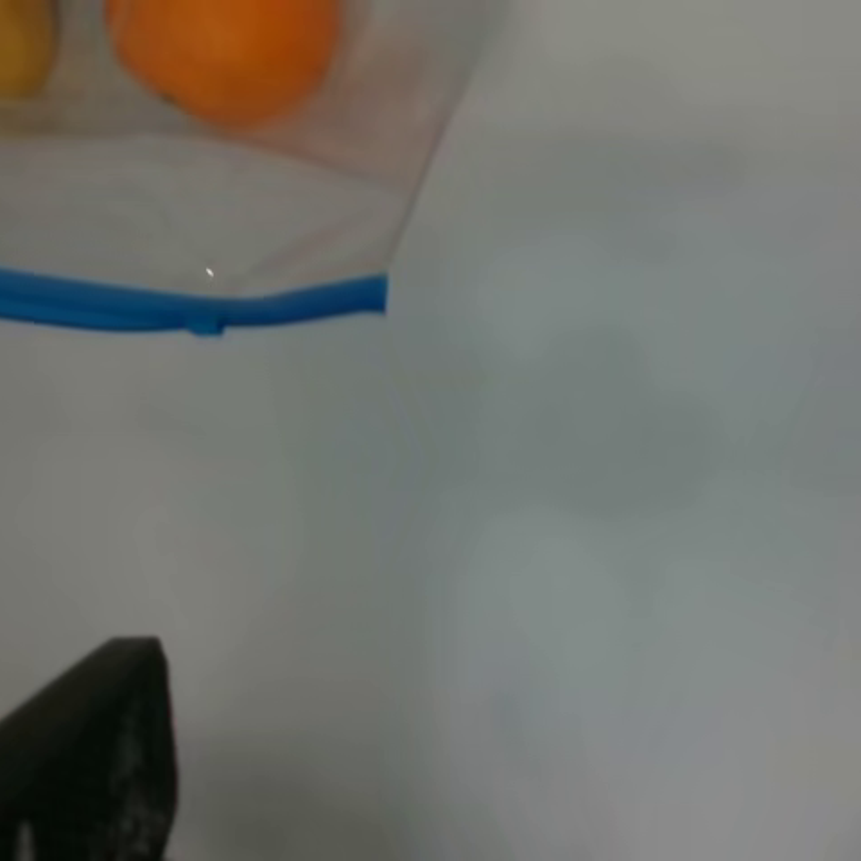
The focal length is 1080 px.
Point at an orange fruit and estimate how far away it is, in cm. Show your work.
Location: (235, 63)
Edge pixels: (122, 63), (330, 63)
Size in the image = 330 - 122 = 208 px
True size ≈ 7.1 cm
Depth = focal length * true size / size in the image = 1080 * 7.1 / 208 = 36.9 cm
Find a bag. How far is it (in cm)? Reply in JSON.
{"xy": [144, 165], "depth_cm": 39.6}
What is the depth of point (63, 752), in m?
0.093
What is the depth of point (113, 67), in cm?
39.0
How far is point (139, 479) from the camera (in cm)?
39.6
